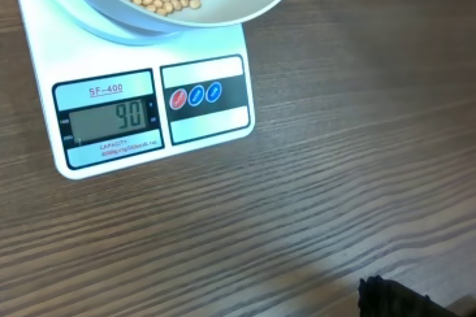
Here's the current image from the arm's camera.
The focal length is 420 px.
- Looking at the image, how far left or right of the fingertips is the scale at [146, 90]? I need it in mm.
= left: 20
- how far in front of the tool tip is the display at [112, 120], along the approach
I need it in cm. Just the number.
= 18.4
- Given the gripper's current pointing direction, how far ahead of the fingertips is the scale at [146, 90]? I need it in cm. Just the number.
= 20.0
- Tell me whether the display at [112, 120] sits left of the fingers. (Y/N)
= Y
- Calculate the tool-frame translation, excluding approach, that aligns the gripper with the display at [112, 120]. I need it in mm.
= left: 41 / down: 32
